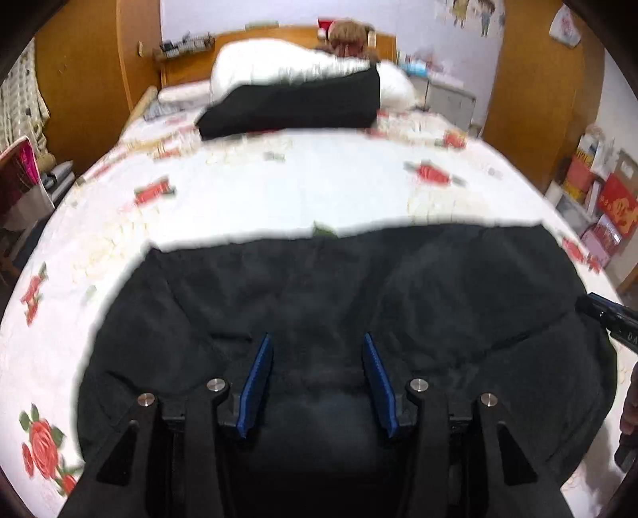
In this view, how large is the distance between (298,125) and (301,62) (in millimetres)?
388

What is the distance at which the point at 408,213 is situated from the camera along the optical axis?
13.64 inches

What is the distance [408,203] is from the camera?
1.197 feet

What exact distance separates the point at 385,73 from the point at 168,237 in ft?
3.386

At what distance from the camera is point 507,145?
1303mm

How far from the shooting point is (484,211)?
14.45 inches

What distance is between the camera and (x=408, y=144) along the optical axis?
0.559m

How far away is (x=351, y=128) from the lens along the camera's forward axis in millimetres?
606

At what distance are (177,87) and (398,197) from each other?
123.0 cm

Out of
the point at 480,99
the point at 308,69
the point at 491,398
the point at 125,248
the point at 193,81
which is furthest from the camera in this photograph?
the point at 480,99

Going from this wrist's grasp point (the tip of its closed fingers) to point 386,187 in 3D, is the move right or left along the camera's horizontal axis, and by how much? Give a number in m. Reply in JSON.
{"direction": "right", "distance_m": 0.125}

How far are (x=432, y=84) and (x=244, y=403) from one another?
1481 mm

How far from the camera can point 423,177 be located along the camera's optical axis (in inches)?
17.11

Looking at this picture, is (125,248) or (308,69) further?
(308,69)

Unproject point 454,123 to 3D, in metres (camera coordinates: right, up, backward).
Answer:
(0.834, 0.889, -1.079)

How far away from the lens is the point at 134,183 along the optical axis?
17.02 inches

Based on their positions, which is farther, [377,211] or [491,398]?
[377,211]

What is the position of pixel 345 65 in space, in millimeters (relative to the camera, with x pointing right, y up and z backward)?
(119, 788, -680)

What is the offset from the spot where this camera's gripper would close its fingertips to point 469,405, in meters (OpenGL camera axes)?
(0.055, -0.012, 0.066)

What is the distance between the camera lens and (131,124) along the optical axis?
752 mm

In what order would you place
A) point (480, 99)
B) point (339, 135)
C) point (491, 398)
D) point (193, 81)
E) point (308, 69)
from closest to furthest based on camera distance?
point (491, 398) < point (339, 135) < point (308, 69) < point (193, 81) < point (480, 99)

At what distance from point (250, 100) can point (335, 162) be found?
345 millimetres

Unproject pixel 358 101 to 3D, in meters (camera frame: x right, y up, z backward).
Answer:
(0.124, 0.484, -0.563)

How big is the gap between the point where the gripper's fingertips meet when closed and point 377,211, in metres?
0.266

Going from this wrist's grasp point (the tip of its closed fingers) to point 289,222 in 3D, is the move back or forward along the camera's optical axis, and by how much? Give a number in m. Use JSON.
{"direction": "forward", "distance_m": 0.191}

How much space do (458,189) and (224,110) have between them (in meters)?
0.626

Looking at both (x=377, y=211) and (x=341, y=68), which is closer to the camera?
(x=377, y=211)
